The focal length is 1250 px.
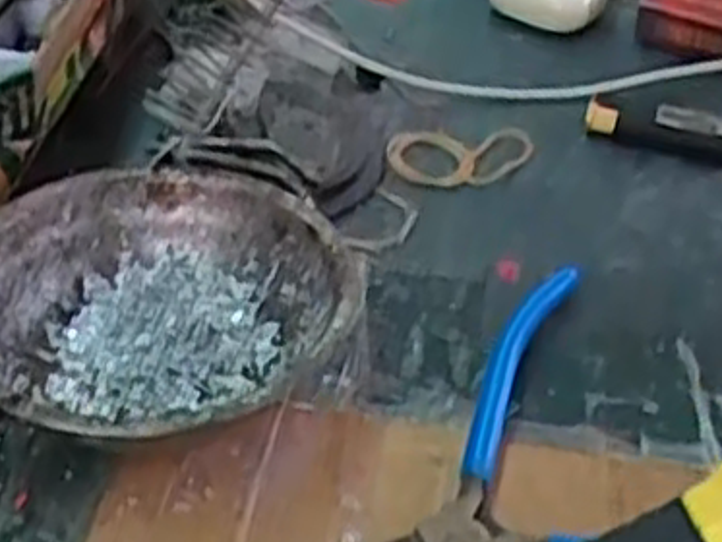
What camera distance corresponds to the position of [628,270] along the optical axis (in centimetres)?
47.4

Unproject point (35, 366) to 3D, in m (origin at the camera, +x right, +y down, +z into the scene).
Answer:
(-0.106, 0.031, 0.403)

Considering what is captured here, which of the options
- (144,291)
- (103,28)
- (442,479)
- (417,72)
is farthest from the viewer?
(417,72)

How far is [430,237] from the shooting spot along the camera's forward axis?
473mm

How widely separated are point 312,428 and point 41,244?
114 mm

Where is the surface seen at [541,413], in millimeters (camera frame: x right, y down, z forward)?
(59, 47, 414)

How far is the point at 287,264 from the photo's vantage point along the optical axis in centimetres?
42.8

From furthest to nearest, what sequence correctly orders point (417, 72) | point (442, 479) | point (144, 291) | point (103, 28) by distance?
point (417, 72), point (103, 28), point (144, 291), point (442, 479)

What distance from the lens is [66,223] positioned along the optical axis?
1.411 ft

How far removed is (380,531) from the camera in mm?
372

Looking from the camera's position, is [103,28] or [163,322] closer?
[163,322]

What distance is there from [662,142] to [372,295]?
6.06 inches

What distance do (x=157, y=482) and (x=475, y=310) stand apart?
5.26 inches

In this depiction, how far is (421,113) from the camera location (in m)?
0.531

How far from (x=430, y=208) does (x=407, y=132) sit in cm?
5.0

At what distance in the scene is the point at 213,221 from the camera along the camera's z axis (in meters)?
0.441

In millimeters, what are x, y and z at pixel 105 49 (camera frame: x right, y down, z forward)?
(-108, -93, 517)

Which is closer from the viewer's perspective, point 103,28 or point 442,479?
point 442,479

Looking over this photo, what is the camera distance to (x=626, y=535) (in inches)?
8.43

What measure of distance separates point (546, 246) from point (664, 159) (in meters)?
0.080

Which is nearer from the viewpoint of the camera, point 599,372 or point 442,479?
point 442,479

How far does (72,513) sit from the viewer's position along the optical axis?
0.373 metres

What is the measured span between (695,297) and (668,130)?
90 millimetres
